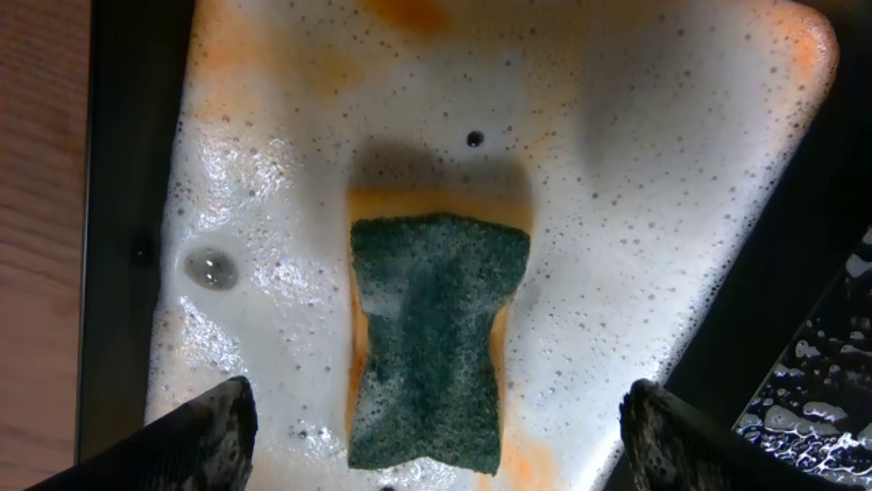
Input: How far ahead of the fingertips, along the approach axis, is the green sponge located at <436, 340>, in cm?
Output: 3.6 centimetres
